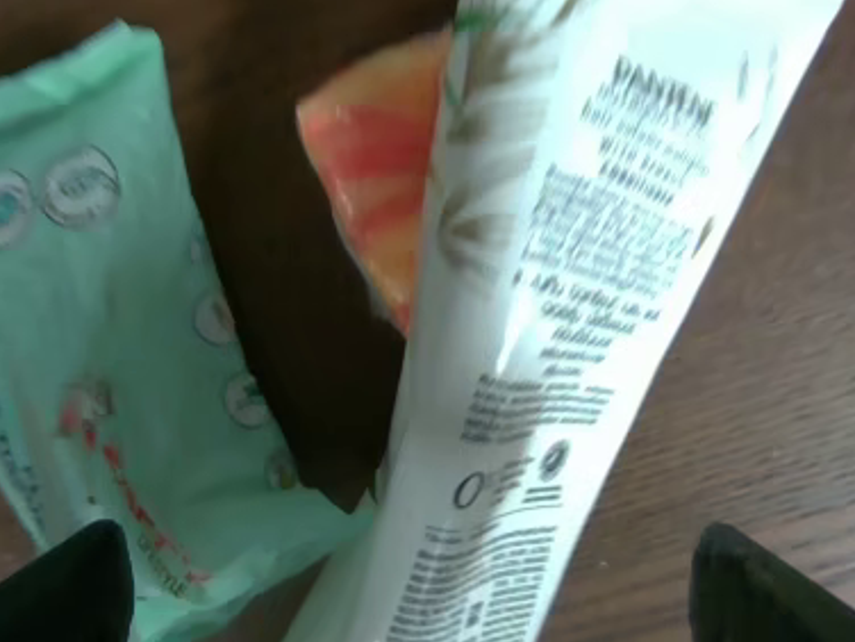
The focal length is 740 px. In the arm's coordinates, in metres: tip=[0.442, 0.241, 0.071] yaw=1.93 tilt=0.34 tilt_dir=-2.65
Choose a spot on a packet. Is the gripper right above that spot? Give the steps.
Packet: pixel (23, 208)
Spot straight below the gripper: (409, 493)
Offset right in the image ≈ -0.074 m
Offset up in the image ≈ 0.046 m
Image right, in the arm's axes = (cos(yaw), sin(yaw)) = (cos(1.93), sin(1.93)) = (-0.352, 0.936)
Image up, in the arm's axes = (-sin(yaw), cos(yaw)) = (-0.936, -0.352)
Move = offset right × image right + offset up × image up = -0.074 × (-0.352, 0.936) + 0.046 × (-0.936, -0.352) = (-0.017, -0.085) m
New position = tip + move = (0.442, 0.241) + (-0.017, -0.085) = (0.425, 0.156) m
Length of the move = √((-0.017)² + (-0.085)²) = 0.087 m
Lined up (within 0.02 m)? 0.087 ≥ 0.02, so no
